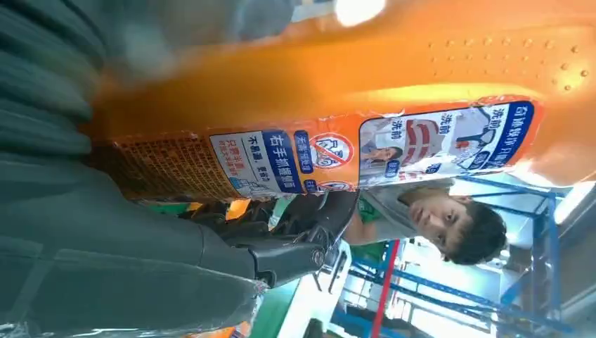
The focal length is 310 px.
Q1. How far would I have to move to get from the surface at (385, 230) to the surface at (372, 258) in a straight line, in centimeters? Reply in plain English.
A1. The direct distance between the surface at (385, 230) and the surface at (372, 258) works out to 172.4 cm.

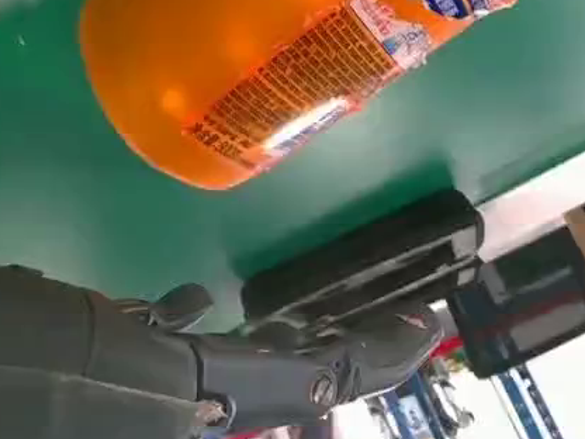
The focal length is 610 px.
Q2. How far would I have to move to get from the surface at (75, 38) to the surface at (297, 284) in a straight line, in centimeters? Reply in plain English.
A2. The direct distance between the surface at (75, 38) and the surface at (297, 284) works out to 41.4 cm.

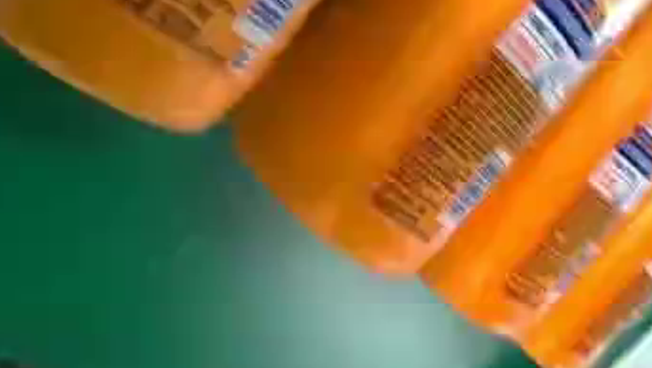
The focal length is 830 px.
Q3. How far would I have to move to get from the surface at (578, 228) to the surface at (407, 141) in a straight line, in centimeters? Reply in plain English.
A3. The direct distance between the surface at (578, 228) and the surface at (407, 141) works out to 13.7 cm.

